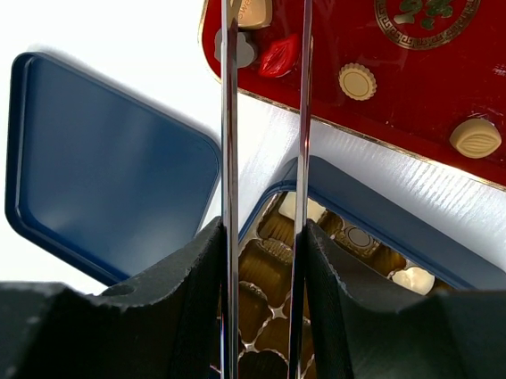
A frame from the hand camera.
[request] Which direction of camera yaw, right or left, would bring the red tray located at (484, 63) closer to the middle of the image?
A) left B) right
[reply] B
[request] Measuring the blue lid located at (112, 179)'s sideways offset from the gripper along the camera's left-to-right axis, is it positive or negative?
A) negative B) positive
[reply] A
